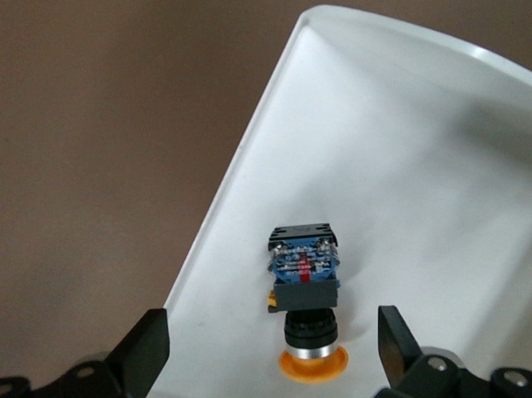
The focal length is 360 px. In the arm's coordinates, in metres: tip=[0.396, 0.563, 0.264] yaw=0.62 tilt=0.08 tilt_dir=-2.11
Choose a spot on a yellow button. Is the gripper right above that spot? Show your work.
Yellow button: at (306, 279)
Where the gripper would land: (283, 275)
Error right in the picture ≈ 0.013 m
Error up in the picture ≈ -0.002 m
Picture right, in the arm's axes = (cos(yaw), sin(yaw)) = (cos(0.62), sin(0.62)) = (0.814, 0.581)
Picture up, in the arm's axes = (-sin(yaw), cos(yaw)) = (-0.581, 0.814)
Move = error right × picture right + error up × picture up = 0.013 × (0.814, 0.581) + (-0.002) × (-0.581, 0.814) = (0.012, 0.006) m
Goal = tip + move = (0.396, 0.563) + (0.012, 0.006) = (0.408, 0.569) m
Length of the move = √(0.012² + 0.006²) = 0.013 m
Lined up (within 0.02 m)? 0.013 < 0.02, so yes
